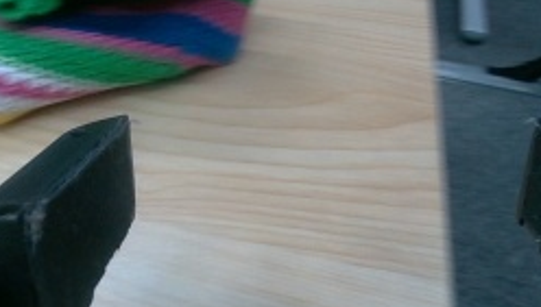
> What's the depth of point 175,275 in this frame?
Approx. 14.0 cm
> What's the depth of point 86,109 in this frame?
Approx. 18.9 cm
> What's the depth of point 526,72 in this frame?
Approx. 119.0 cm
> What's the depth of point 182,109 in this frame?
Approx. 19.1 cm
